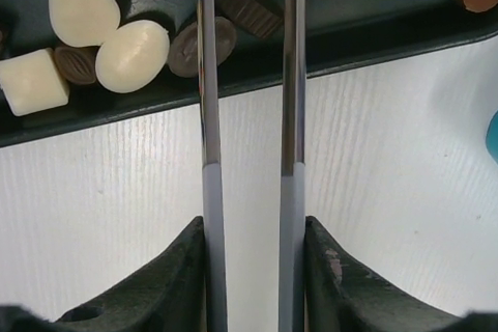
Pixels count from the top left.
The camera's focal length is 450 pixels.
If something struck the white block near 33,84 on its right as seen in the photo, would the white block near 33,84 move toward the middle or the edge of the frame?

the edge

Which side of the image centre has room free of the black tray near 378,21, right or left?

left

In a left-right mirrored copy of this photo, which side shows the black tray near 378,21, right or left?

left

